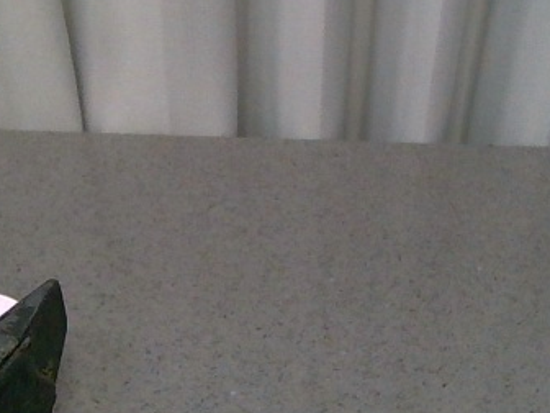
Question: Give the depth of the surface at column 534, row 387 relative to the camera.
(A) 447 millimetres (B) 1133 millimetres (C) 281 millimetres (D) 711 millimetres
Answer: (A)

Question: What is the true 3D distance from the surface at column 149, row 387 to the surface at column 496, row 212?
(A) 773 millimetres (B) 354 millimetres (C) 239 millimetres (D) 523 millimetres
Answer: (B)

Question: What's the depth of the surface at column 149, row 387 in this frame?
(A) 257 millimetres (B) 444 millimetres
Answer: (B)

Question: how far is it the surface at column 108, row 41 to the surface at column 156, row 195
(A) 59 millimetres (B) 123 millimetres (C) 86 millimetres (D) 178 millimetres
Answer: (D)

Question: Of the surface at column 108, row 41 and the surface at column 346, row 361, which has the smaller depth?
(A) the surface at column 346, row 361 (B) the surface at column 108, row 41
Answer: (A)

